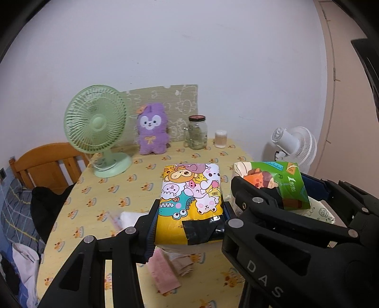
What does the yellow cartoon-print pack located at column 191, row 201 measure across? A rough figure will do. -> Roughly 5 centimeters.
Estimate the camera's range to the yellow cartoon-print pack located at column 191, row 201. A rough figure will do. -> 10 centimeters, roughly.
